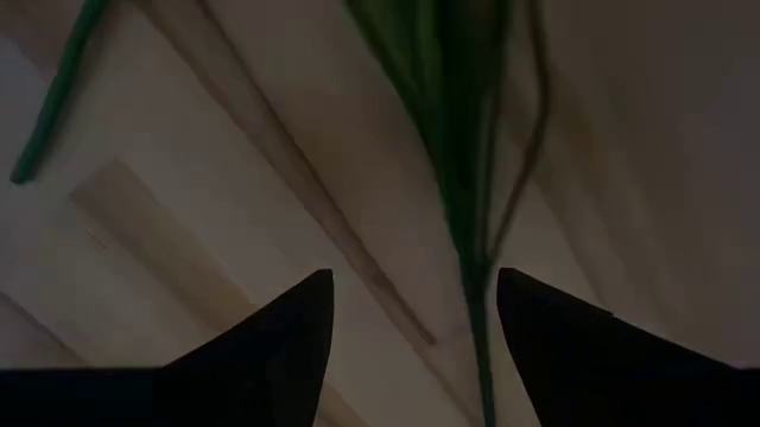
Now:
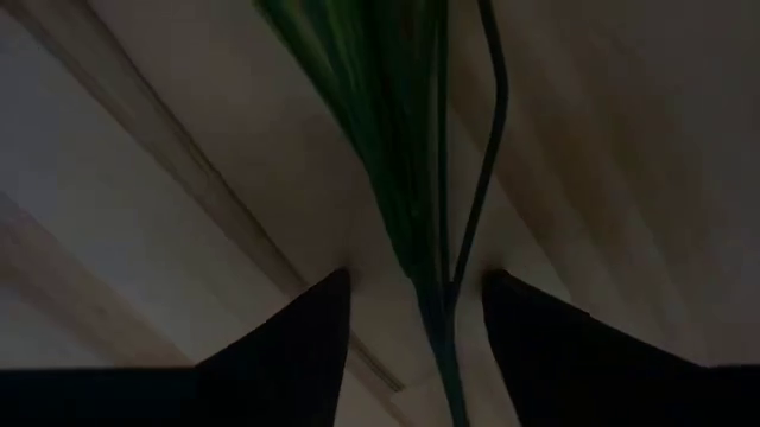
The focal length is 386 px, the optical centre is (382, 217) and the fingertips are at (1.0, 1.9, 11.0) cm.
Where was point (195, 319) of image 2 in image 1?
[261, 270]
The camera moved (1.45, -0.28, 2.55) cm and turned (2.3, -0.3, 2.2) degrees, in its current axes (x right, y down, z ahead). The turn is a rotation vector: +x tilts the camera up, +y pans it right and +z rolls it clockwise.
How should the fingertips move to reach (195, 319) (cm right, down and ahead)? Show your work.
In image 1: (261, 270)
Lens distortion: small
Corrected for the turn = (261, 270) rotated by (-2.3, 0.3, -2.2) degrees = (265, 290)
Disparity in x = 265 - 195 = 70 px
Pixels from centre = 265 - 382 = -117 px
Depth = (focal length * move right - pixels from centre * move ahead) / disparity = (386 * 1.45 - (-117) * 2.55) / 70 = (559.7 - (-298.35)) / 70 = 858.05 / 70 = 12.3 cm
Right of the camera = (x - centre x) * depth / focal length = (195 - 382) * 12.3 / 386 = -6.0 cm
Down from the camera = (y - centre y) * depth / focal length = (319 - 217) * 12.3 / 386 = 3.3 cm
Offset = (right, down, depth) - fingertips = (-6.0, 3.3, 12.3) - (1.0, 1.9, 11.0) = (-7.0, 1.4, 1.3) cm
Between the fingers? no
